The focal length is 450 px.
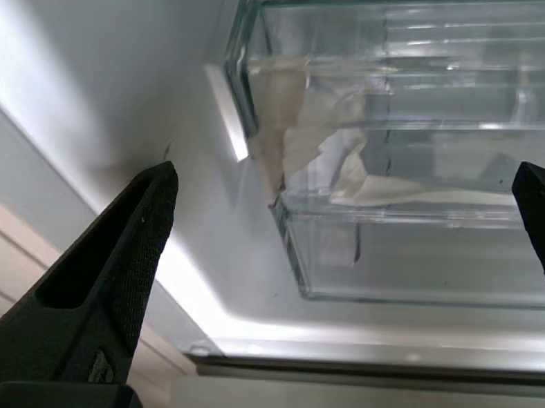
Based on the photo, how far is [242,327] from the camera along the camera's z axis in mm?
227

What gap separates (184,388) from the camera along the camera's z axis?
0.254 meters

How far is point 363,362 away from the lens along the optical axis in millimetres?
240

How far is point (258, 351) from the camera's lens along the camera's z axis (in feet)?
0.802
